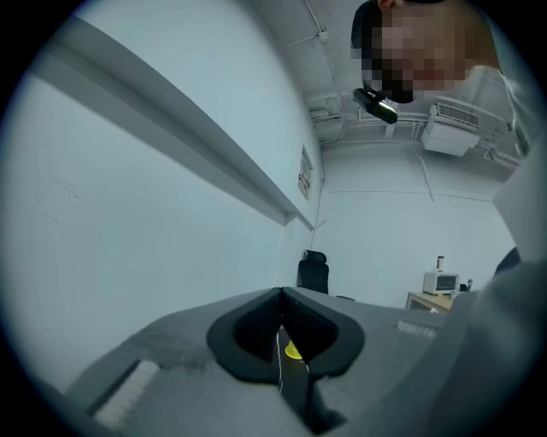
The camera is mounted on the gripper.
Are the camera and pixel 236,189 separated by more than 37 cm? yes
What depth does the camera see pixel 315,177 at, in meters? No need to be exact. 1.74 m
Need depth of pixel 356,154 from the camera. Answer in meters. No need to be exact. 1.84 m
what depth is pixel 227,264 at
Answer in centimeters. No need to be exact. 70 cm
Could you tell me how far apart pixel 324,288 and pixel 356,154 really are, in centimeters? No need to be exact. 218 cm
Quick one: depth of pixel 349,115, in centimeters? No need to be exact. 139 cm
